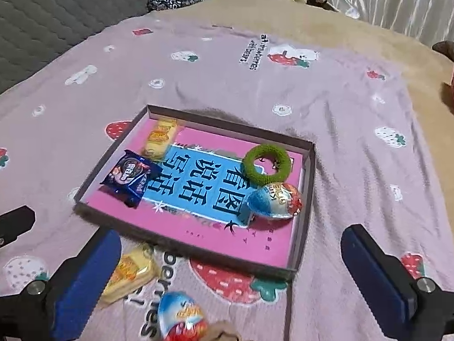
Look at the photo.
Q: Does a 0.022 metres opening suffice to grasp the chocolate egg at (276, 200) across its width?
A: no
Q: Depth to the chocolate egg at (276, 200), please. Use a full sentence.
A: In camera coordinates, the chocolate egg at (276, 200) has a depth of 32.8 centimetres.
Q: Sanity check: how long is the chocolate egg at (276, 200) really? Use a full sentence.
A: The estimate for the length of the chocolate egg at (276, 200) is 6.9 centimetres.
